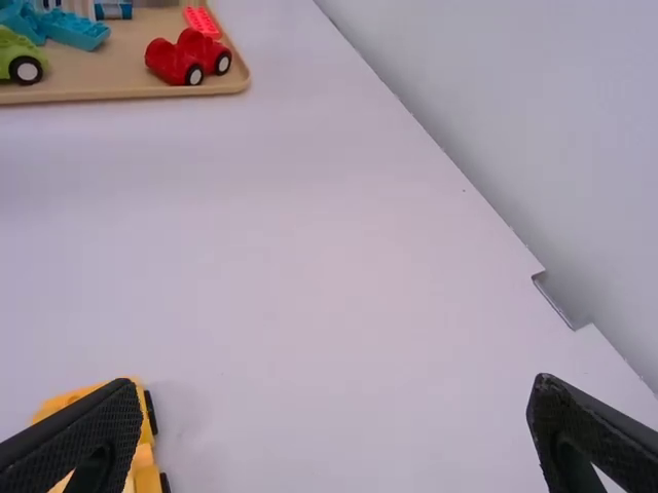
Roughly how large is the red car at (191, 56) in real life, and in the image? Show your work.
True span ~ 8.6 cm
Opposite edges: (153, 69), (223, 46)
Span in pixels = sqrt((223 - 153)**2 + (69 - 46)**2) = 74 px
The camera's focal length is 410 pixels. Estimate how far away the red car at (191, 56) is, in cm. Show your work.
Distance from the camera = focal length * true span / span in pixels = 410 * 8.6 / 74 = 47.6 cm
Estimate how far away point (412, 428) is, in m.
0.28
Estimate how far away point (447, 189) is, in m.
0.47
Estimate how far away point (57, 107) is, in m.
0.39
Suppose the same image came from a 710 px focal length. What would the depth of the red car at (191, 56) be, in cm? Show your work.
Distance from the camera = focal length * true span / span in pixels = 710 * 8.6 / 74 = 82.5 cm
